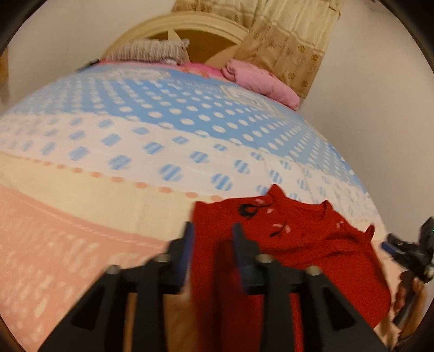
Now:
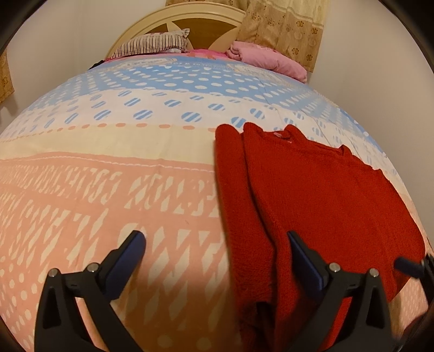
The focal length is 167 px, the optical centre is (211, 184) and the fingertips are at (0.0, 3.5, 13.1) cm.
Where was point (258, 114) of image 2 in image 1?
[243, 168]
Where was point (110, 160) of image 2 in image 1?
[85, 225]
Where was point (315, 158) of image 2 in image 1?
[294, 228]
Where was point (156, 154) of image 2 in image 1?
[131, 227]
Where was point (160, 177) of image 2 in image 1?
[134, 257]
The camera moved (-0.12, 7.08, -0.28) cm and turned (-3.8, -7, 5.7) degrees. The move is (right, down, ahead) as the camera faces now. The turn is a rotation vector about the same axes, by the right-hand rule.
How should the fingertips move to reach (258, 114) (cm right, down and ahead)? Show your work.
Same point in image 1: (243, 168)
Lens distortion: too large to triangulate
Estimated depth ≈ 26.6 cm
Right of the camera ≈ 8.2 cm
Down from the camera ≈ -12.4 cm
From the fingertips = (right, down, depth) - fingertips = (8.2, -12.4, 26.6) - (0.0, 3.5, 13.1) = (8.2, -15.9, 13.5) cm
Is that point where the fingertips would close? no
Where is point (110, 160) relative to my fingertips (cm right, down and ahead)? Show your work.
Same point in image 1: (85, 225)
Lens distortion: too large to triangulate
Estimated depth ≈ 15.1 cm
Right of the camera ≈ -10.7 cm
Down from the camera ≈ -2.6 cm
From the fingertips = (right, down, depth) - fingertips = (-10.7, -2.6, 15.1) - (0.0, 3.5, 13.1) = (-10.7, -6.1, 2.0) cm
Is that point where the fingertips would close? no
